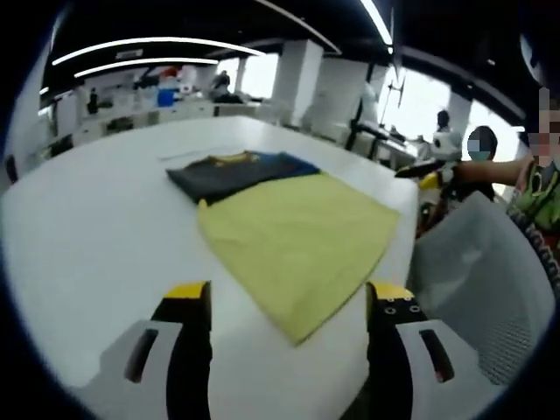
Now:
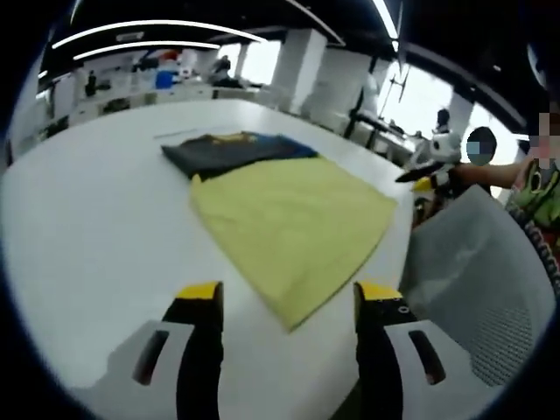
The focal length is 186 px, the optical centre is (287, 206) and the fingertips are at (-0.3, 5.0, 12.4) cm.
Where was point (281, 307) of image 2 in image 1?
[286, 324]
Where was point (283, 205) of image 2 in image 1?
[287, 225]
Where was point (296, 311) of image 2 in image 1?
[301, 327]
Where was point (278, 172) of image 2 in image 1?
[282, 192]
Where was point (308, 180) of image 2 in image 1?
[311, 198]
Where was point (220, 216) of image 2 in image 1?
[227, 239]
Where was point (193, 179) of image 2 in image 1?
[200, 204]
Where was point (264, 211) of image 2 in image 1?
[268, 232]
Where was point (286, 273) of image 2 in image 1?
[291, 292]
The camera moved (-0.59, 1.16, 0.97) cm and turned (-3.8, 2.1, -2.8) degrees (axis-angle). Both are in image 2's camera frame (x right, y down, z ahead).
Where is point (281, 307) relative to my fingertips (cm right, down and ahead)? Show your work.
Same point in image 1: (286, 324)
Lens distortion: too large to triangulate
Depth: about 14.8 cm
Right of the camera: about -0.5 cm
Down from the camera: about 9.0 cm
From the fingertips = (right, down, depth) - fingertips = (-0.5, 9.0, 14.8) - (-0.3, 5.0, 12.4) = (-0.2, 4.0, 2.4) cm
If I closed now, would that point be between the fingertips? no
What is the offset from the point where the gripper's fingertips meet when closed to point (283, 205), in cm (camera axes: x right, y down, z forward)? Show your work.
Same point in image 1: (287, 225)
Lens distortion: small
Corrected for the turn = (287, 225) rotated by (3.8, -2.1, 2.8) degrees = (280, 212)
Disparity in y = 212 - 205 = 7 px, too small to triangulate
Depth: about 27.0 cm
Right of the camera = (x - centre x) * depth / focal length = (283 - 287) * 27.0 / 186 = -0.6 cm
Down from the camera = (y - centre y) * depth / focal length = (205 - 206) * 27.0 / 186 = -0.1 cm
From the fingertips = (right, down, depth) - fingertips = (-0.6, -0.1, 27.0) - (-0.3, 5.0, 12.4) = (-0.3, -5.1, 14.6) cm
If I closed now, would that point be between the fingertips? no
